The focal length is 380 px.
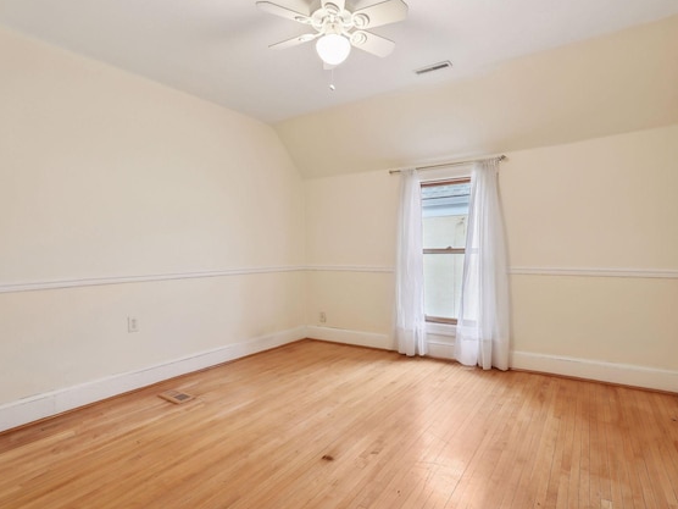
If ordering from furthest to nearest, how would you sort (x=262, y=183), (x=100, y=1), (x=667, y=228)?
1. (x=262, y=183)
2. (x=667, y=228)
3. (x=100, y=1)

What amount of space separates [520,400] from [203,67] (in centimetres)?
356

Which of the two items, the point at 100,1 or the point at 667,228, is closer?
the point at 100,1

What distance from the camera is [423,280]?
402 centimetres

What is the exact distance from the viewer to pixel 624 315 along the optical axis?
9.78ft

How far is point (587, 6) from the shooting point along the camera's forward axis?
216cm

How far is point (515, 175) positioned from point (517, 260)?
802 mm

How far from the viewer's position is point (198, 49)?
2746mm

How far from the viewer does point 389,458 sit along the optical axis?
2076 millimetres

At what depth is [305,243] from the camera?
4.94 meters

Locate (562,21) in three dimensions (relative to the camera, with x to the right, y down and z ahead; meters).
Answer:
(1.42, -1.48, 2.32)

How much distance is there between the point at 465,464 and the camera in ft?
6.54

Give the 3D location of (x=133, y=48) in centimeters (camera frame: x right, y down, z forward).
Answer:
(-146, -147, 275)

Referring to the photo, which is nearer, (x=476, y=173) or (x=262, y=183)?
(x=476, y=173)

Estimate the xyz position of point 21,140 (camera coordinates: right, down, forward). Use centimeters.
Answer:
(-211, -76, 260)

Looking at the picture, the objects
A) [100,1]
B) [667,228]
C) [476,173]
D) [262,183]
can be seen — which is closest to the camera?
[100,1]

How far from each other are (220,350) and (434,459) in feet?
8.12

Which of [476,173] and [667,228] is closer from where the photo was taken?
[667,228]

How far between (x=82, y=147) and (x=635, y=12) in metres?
3.84

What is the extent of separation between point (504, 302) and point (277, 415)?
223 centimetres

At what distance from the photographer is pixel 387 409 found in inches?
107

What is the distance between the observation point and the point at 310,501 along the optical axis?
175 cm

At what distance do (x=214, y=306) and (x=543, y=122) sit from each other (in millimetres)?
3480
